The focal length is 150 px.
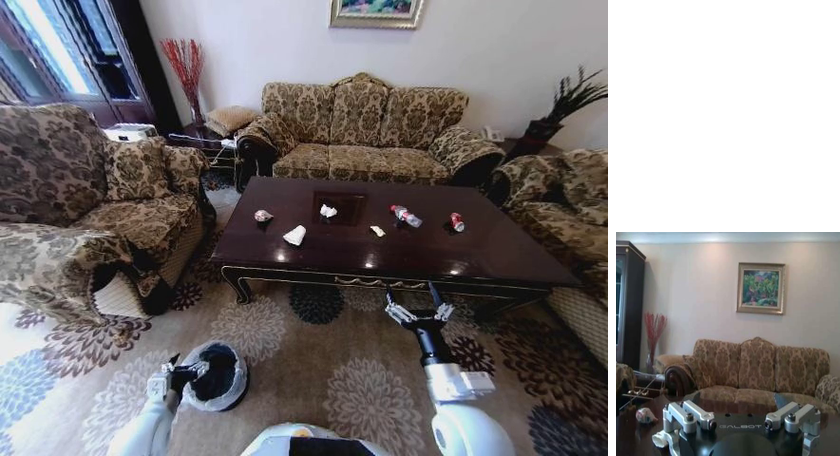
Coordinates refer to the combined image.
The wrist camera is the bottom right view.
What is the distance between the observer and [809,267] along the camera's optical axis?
2527 millimetres

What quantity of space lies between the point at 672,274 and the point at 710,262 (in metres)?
0.750

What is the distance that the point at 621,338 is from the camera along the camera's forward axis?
2465 millimetres

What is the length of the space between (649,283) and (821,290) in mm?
3076

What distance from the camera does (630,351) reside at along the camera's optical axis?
262.8cm

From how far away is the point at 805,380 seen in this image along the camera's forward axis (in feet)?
6.940

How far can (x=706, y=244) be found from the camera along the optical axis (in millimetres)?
2770

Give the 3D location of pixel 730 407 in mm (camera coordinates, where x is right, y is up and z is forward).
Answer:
(23, -362, 1147)

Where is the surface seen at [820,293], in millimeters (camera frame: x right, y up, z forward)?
(1517, 625, 2498)

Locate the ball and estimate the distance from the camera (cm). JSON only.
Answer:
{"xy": [647, 415], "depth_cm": 79.5}

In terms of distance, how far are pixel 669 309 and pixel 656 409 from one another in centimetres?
206.7

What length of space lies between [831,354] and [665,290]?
9.850 ft

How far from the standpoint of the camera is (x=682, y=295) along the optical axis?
2.797 m

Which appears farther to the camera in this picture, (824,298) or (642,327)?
(642,327)

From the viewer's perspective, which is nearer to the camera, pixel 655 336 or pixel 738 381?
pixel 738 381

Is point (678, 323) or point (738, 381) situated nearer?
point (738, 381)

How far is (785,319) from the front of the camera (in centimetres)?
256.9

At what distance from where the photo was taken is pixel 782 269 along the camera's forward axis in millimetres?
2572
